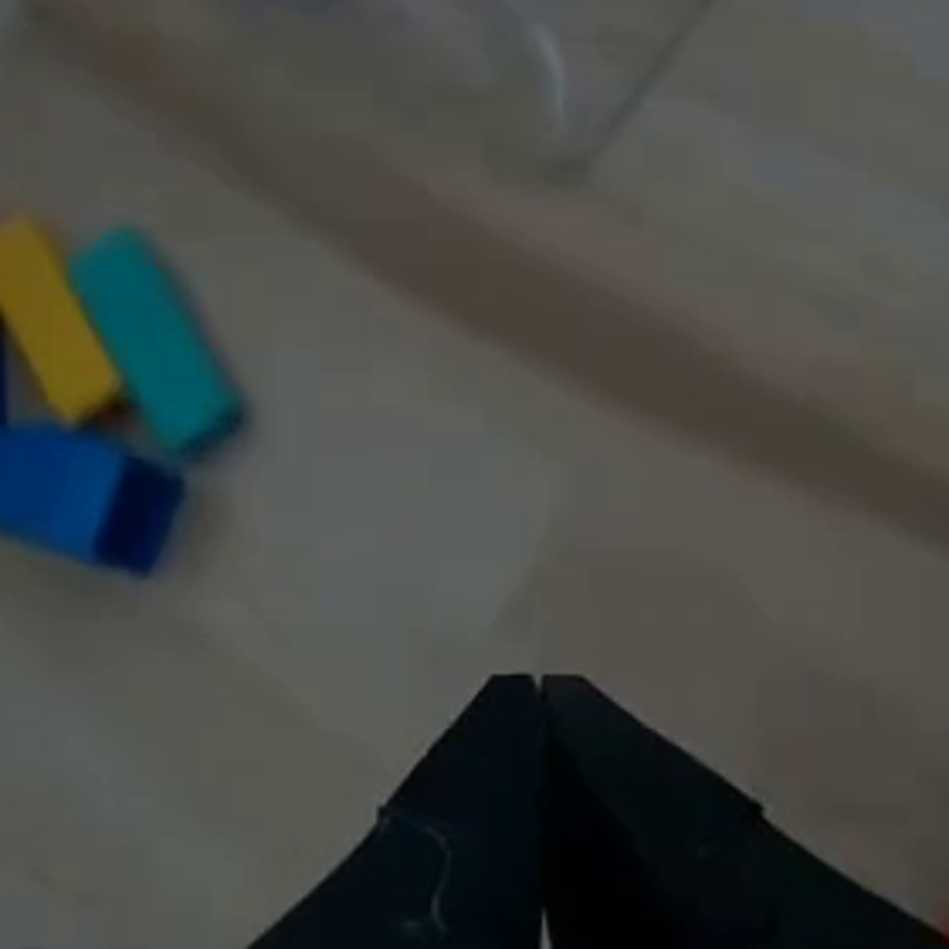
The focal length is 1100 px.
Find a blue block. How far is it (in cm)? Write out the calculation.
Pixel: (181, 388)
Opposite edges: (117, 362), (195, 321)
Apparent size = sqrt((195 - 117)**2 + (362 - 321)**2) = 88 px
True size ~ 2.6 cm
Depth = focal length * true size / apparent size = 1100 * 2.6 / 88 = 32.5 cm
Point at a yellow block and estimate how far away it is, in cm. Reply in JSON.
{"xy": [45, 320], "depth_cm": 33.4}
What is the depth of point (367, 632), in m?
0.301
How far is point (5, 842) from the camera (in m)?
0.323
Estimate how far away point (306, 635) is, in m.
0.306
